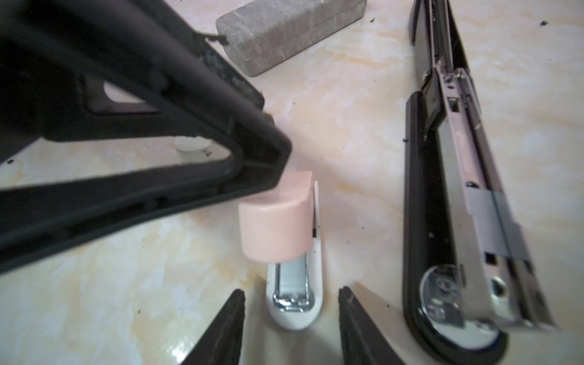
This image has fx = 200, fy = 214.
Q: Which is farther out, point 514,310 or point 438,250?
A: point 438,250
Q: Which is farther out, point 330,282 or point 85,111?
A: point 330,282
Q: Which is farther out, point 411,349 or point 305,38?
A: point 305,38
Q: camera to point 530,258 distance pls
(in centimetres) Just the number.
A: 6.7
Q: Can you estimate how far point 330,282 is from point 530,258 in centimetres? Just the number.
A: 7.3
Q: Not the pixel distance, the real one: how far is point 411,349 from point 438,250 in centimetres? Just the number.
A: 4.2
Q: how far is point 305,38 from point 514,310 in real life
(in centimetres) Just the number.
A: 23.6
